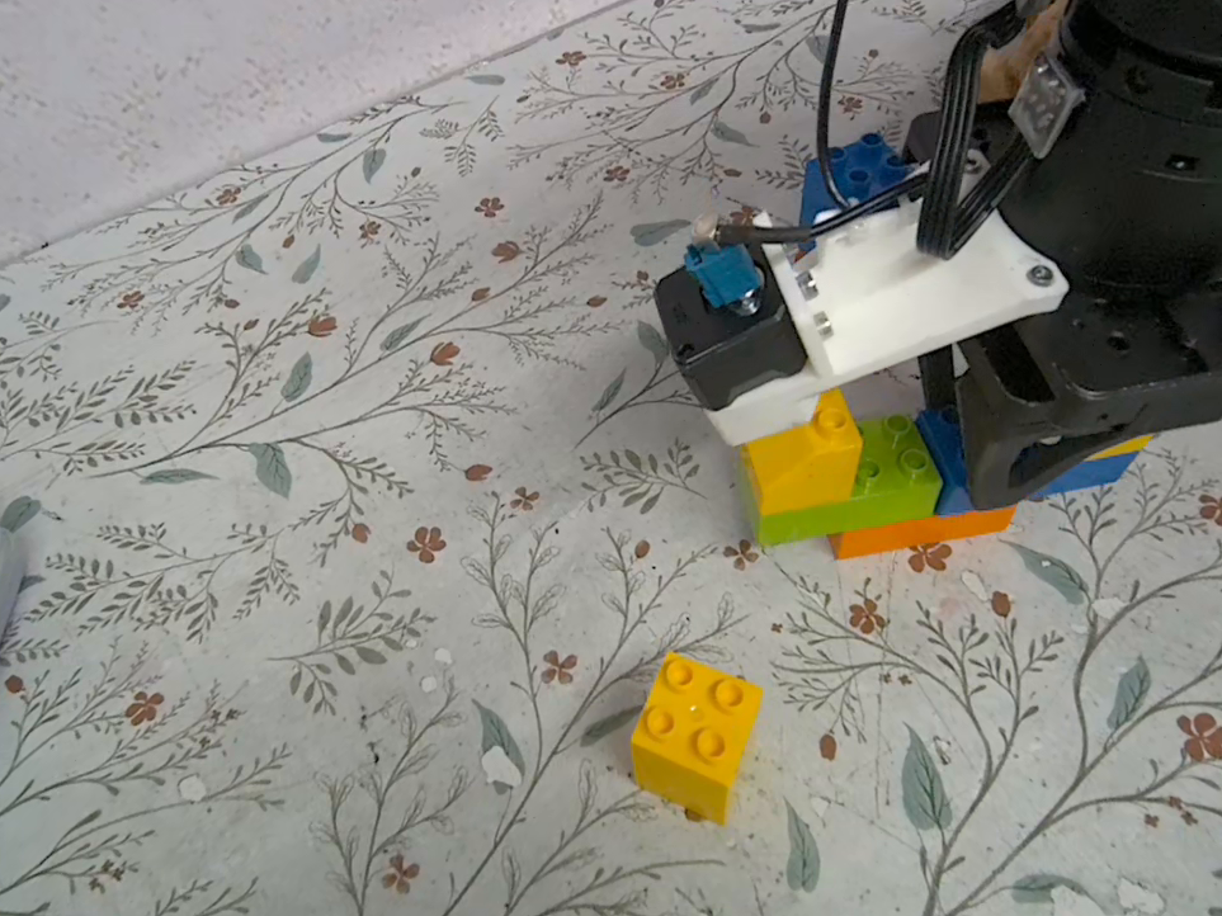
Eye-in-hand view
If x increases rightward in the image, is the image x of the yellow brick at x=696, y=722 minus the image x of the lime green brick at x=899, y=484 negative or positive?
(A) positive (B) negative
B
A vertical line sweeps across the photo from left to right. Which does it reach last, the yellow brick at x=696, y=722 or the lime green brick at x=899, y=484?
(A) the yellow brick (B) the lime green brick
B
